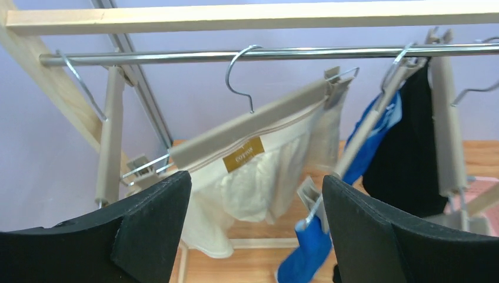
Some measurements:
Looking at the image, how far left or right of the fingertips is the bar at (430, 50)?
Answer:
14.3 cm to the right
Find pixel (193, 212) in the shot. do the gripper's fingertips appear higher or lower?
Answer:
higher
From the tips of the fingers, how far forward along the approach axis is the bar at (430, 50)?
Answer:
11.1 cm
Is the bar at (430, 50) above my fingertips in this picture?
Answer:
yes
